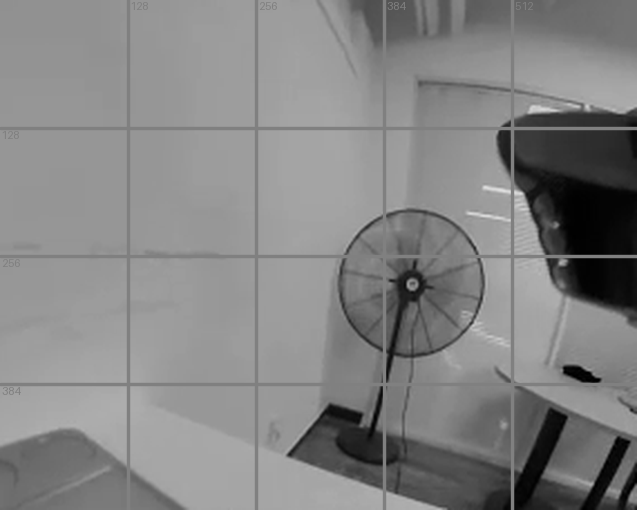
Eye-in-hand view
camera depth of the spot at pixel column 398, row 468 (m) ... 1.65
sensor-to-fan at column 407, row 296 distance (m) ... 1.79
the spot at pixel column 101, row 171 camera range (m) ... 0.49
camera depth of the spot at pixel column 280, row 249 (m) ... 1.16
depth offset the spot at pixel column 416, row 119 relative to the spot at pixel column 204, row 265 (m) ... 1.50
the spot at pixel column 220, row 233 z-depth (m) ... 0.83
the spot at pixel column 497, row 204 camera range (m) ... 2.13
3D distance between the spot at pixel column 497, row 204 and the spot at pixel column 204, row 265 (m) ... 1.95
